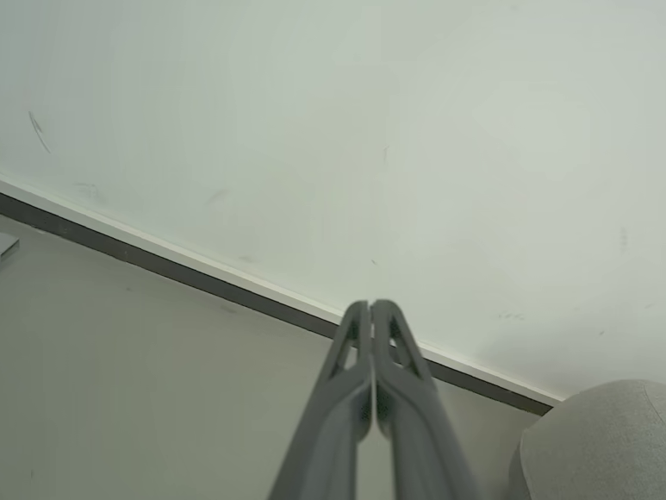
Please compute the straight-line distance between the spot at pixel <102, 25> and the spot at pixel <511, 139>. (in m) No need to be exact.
That's roughly 0.56 meters.
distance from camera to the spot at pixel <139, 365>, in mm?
Maybe 613 millimeters.
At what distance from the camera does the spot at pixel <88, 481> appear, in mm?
About 472 millimeters.
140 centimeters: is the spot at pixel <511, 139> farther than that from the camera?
No
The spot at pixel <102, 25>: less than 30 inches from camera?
Yes
